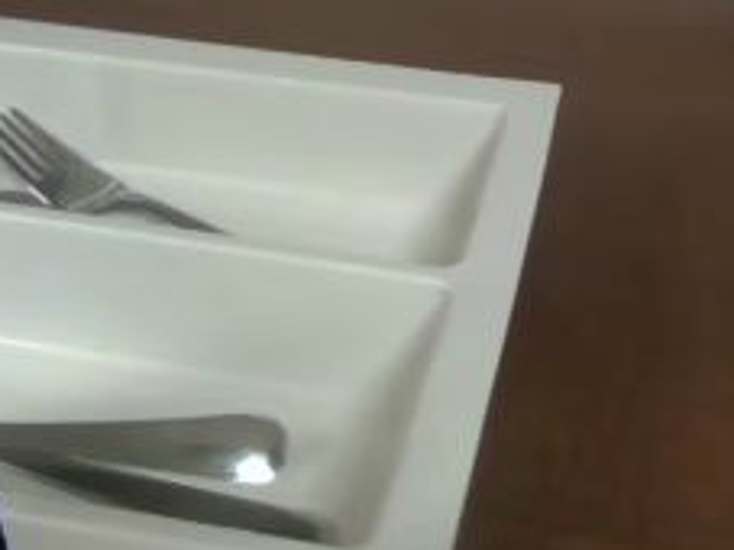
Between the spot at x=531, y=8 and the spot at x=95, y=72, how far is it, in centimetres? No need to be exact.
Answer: Close to 27cm.
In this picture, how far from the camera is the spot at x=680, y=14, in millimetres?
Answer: The spot at x=680, y=14 sits about 584mm away.
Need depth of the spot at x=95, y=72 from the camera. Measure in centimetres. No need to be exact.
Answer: I'd estimate 43cm.
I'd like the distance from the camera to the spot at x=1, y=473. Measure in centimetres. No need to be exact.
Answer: 33cm, roughly.
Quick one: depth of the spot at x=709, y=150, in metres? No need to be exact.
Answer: Looks like 0.47m.
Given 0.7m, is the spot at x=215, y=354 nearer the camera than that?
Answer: Yes.
